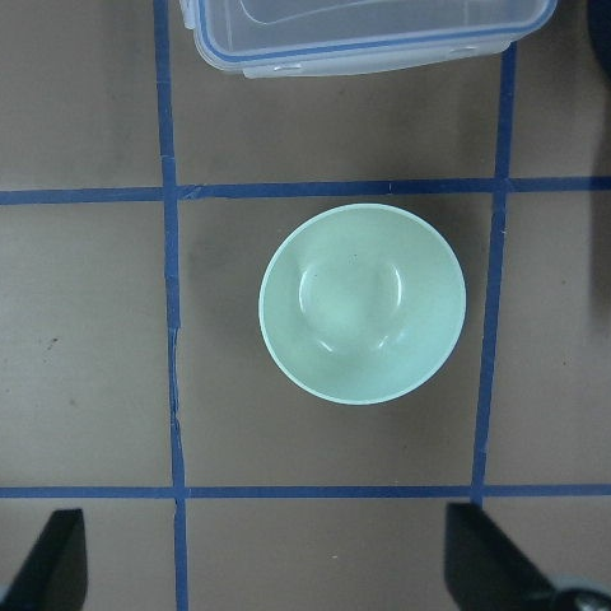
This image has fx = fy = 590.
Estimate the sideways and vertical offset of the green bowl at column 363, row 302 from the gripper's line of sight. A rough figure will do. Answer in a sentence. -> The lateral and vertical move bringing the gripper in line with the green bowl is 10 centimeters right and 3 centimeters up.
The green bowl: still ahead of the fingertips after they advance 16 centimeters in the direction they face? -> Yes.
